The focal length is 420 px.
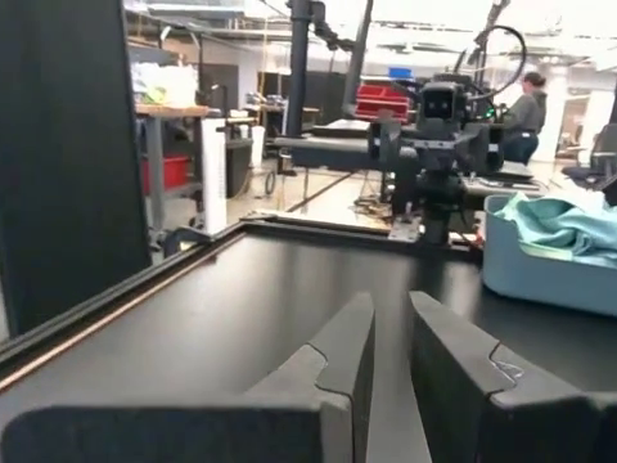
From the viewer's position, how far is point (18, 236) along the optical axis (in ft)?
5.248

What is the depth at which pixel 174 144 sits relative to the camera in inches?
145.58

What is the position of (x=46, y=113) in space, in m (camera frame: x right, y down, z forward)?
(-0.919, -0.416, 1.574)

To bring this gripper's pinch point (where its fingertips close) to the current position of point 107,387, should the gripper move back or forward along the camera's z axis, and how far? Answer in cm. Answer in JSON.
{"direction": "forward", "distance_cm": 28.3}

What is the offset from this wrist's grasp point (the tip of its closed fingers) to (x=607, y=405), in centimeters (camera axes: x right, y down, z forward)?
(0.4, -0.5, -7.5)

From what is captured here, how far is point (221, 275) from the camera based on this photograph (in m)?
0.637

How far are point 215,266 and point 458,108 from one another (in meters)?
0.433

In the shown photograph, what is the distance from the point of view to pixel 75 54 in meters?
1.605

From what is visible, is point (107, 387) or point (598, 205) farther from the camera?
point (598, 205)

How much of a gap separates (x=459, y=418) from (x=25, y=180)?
1.830 metres

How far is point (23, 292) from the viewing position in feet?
5.404

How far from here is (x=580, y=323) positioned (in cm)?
51.2

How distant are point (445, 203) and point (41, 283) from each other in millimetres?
1599

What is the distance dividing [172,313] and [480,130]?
0.449 metres

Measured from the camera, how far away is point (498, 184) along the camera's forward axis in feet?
3.714

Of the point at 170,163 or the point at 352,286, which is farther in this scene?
the point at 170,163

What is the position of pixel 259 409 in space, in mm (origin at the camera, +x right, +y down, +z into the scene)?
(-4, 16, 37)

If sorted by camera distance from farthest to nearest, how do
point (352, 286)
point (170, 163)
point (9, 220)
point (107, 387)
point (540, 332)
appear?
1. point (170, 163)
2. point (9, 220)
3. point (352, 286)
4. point (540, 332)
5. point (107, 387)

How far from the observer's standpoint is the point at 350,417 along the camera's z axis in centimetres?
6.1

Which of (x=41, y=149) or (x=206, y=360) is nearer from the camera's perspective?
(x=206, y=360)

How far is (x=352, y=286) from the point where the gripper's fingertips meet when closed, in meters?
0.508

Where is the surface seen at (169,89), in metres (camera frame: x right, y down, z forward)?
(-1.061, -1.094, 3.339)

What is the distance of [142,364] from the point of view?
0.424m

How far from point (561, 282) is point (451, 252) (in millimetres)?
230

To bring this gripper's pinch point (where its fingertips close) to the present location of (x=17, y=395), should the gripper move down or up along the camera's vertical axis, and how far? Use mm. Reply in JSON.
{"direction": "down", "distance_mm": 120}

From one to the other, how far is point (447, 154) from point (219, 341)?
0.380 meters

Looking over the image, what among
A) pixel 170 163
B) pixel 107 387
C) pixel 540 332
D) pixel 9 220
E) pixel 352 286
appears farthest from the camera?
pixel 170 163
